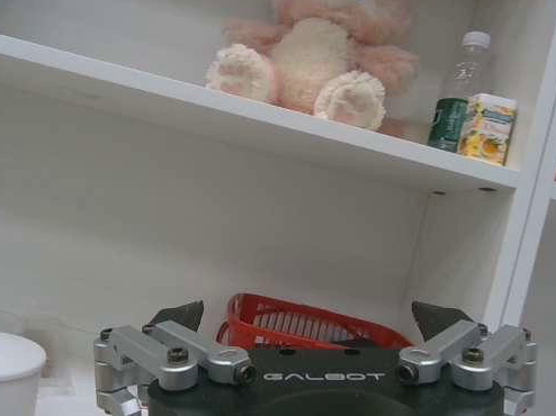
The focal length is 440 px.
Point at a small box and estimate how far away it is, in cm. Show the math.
Location: (486, 132)
Endpoints: (464, 123), (510, 133)
Apparent span = sqrt((510 - 464)**2 + (133 - 123)**2) = 47 px
Actual span ~ 4.9 cm
Distance from the camera = focal length * actual span / apparent span = 440 * 4.9 / 47 = 45.9 cm
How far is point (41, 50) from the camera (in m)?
0.415
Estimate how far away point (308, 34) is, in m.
0.549
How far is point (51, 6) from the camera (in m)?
0.648
